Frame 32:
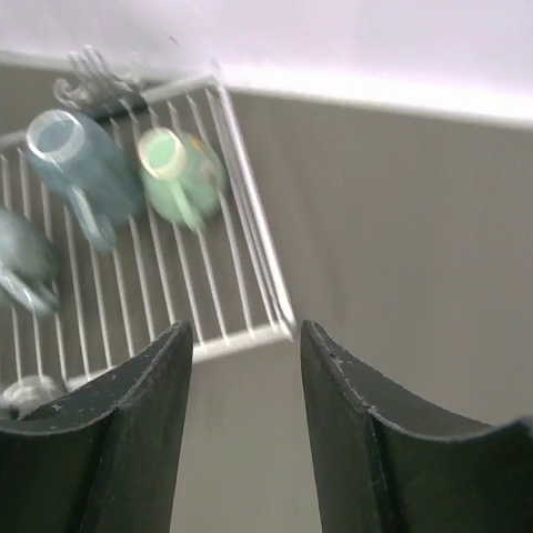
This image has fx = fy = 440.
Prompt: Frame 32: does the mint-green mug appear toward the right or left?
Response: left

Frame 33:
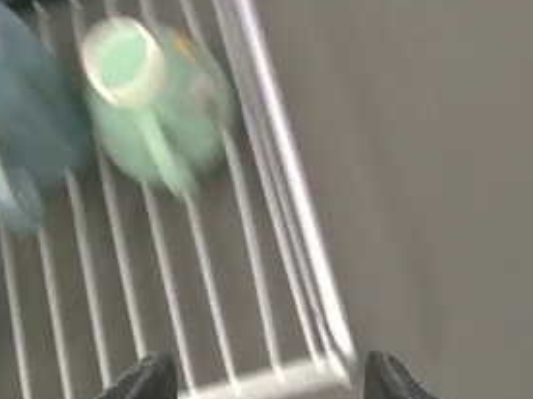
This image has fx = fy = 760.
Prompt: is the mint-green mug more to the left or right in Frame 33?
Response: left

